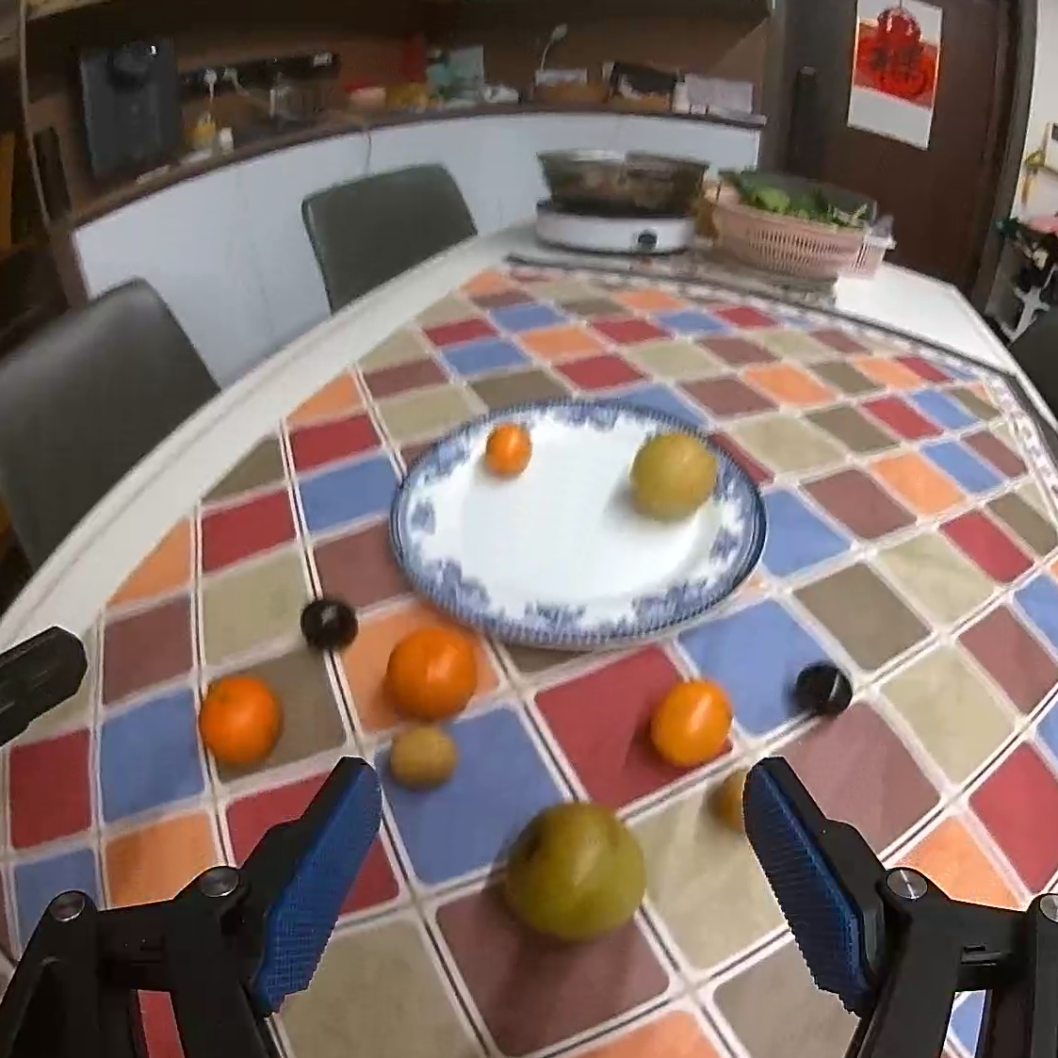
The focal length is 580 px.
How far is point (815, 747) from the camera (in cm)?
24.0
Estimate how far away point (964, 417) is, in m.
0.46
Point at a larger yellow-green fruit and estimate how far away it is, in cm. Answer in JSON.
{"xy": [577, 876], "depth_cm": 16.7}
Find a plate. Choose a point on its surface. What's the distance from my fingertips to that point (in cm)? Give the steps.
Where the fingertips would meet: pixel (566, 765), depth ≈ 12.9 cm
Plate: pixel (545, 557), depth ≈ 31.5 cm
Forward = object depth - fingertip depth = 31.5 - 12.9 = 18.6 cm
Right of the fingertips ≈ -1.0 cm
Down from the fingertips ≈ -6.2 cm
Distance = √(forward² + right² + down²) = √(18.6² + (-1.0)² + (-6.2)²) = 19.6 cm
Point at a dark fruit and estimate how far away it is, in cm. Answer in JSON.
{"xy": [822, 693], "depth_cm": 23.7}
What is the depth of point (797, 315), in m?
0.60
